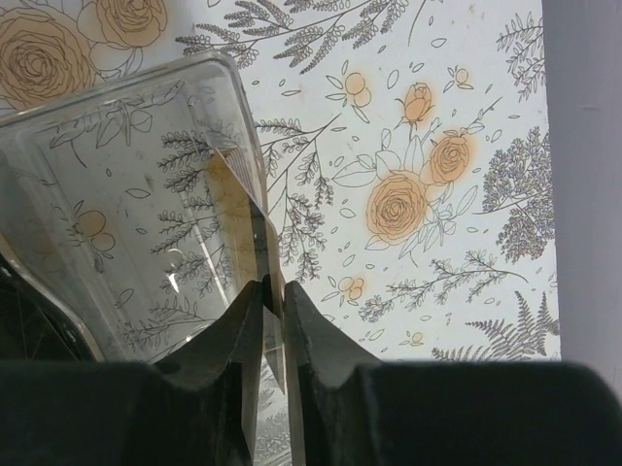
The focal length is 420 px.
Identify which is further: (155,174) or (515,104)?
(515,104)

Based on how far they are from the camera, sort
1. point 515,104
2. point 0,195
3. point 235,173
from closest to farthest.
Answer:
point 0,195 < point 235,173 < point 515,104

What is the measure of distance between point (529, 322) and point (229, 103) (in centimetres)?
26.8

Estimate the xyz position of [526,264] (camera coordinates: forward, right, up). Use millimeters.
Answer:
(297, 145, -22)

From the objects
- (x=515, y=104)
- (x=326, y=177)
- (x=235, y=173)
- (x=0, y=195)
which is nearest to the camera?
(x=0, y=195)

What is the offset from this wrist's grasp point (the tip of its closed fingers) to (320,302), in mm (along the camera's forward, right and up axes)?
(90, 18, -19)

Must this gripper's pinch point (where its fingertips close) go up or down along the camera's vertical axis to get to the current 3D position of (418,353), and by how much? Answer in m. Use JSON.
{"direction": "down", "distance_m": 0.060}

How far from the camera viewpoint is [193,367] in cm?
7.1

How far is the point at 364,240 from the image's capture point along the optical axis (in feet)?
0.778

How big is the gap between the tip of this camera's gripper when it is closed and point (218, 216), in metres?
0.065

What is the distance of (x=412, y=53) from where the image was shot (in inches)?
8.43

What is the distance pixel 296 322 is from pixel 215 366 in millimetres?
31

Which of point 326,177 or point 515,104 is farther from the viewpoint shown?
point 515,104

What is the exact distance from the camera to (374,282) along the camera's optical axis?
0.249 m

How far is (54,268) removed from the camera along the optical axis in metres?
0.172

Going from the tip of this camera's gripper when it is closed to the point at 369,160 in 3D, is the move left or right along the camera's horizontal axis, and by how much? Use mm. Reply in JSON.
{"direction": "right", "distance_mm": 44}

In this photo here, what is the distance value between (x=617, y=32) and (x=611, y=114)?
0.152ft

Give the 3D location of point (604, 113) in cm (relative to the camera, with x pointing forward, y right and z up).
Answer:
(26.8, 17.6, 7.2)

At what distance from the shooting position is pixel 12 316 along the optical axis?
0.163 meters

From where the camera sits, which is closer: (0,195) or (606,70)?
(0,195)

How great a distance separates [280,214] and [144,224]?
0.216 feet

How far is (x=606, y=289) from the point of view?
32.5 centimetres

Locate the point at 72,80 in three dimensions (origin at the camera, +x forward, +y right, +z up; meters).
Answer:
(0.157, -0.094, 0.060)

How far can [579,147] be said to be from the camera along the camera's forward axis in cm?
27.7

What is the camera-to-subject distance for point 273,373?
0.240 meters

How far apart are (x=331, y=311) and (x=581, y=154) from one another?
0.619 feet

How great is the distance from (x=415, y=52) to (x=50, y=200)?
0.184 m
